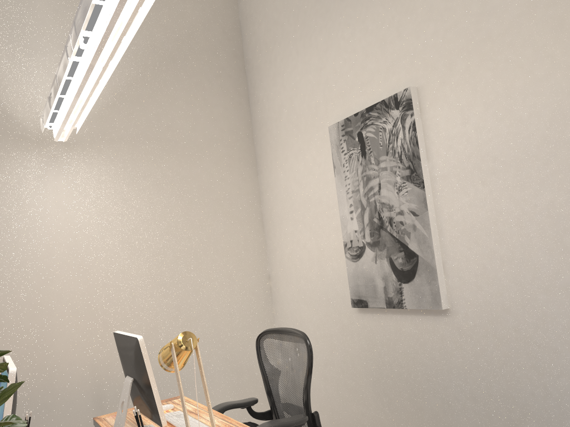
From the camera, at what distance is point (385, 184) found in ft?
9.25

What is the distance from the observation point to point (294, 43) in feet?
11.8

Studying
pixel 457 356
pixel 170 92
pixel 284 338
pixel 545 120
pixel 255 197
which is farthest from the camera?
pixel 255 197

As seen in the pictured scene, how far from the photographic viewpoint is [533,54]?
2094 mm

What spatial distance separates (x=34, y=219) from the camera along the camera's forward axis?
3228 millimetres

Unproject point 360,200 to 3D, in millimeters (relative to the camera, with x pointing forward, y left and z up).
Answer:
(3010, -460, 123)

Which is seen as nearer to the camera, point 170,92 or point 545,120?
point 545,120

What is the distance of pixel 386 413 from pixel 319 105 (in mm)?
2033

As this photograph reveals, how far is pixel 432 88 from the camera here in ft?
8.38

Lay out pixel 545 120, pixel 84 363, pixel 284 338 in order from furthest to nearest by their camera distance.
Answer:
pixel 84 363, pixel 284 338, pixel 545 120

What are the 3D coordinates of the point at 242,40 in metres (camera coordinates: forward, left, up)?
(4.26, 0.37, 1.56)

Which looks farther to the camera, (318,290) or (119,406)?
(318,290)

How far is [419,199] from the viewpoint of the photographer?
8.57ft

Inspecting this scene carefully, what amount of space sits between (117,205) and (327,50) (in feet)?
5.96

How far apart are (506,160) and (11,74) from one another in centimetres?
308

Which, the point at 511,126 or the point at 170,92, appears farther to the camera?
the point at 170,92

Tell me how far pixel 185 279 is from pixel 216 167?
94 centimetres

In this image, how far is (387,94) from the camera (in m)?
2.83

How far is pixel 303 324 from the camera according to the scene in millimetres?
3700

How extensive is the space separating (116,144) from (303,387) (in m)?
2.17

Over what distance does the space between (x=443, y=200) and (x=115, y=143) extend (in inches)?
92.0

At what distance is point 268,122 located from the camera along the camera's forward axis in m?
3.97

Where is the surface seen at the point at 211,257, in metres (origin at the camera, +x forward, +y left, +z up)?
(3.84, 0.57, -0.28)
